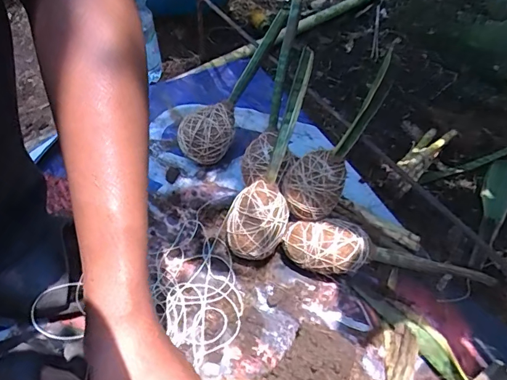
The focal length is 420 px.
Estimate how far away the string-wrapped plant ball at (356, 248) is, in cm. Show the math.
Opposite edges: (293, 262), (488, 275)
True size ~ 23.5 cm
Size in pixels = sqrt((488 - 293)**2 + (275 - 262)**2) = 195 px
Depth = focal length * true size / size in pixels = 420 * 23.5 / 195 = 50.6 cm
